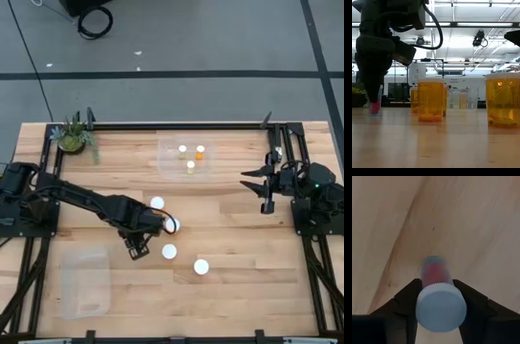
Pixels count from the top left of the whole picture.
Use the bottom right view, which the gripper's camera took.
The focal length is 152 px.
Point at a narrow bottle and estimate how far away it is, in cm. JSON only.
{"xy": [438, 294], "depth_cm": 7.2}
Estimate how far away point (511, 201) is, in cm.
12.7
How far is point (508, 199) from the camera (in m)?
0.13
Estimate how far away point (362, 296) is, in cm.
14.6
